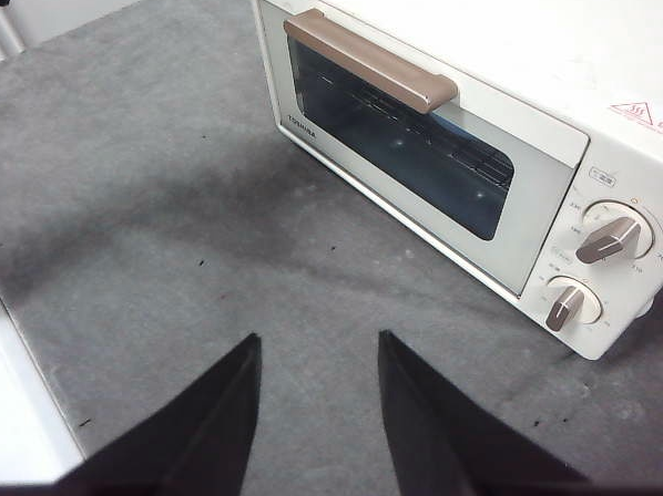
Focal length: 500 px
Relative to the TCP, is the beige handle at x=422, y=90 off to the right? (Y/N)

Y

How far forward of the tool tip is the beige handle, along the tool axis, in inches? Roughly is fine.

8 inches

